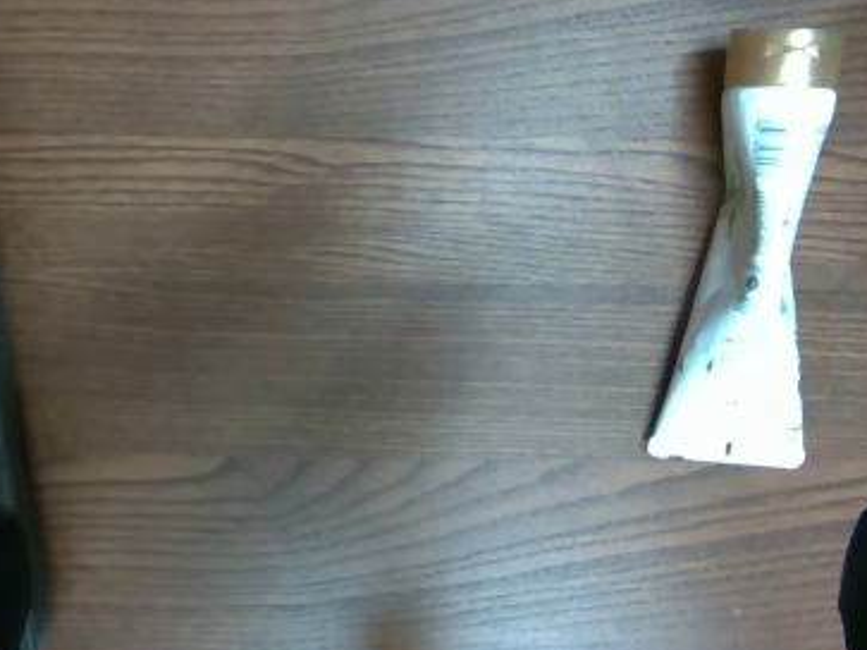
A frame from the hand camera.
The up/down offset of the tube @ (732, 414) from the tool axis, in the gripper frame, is 152 mm down.
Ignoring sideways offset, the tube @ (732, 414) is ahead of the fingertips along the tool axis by 237 mm.
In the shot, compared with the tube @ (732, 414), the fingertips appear lower.
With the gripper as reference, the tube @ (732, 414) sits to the right.
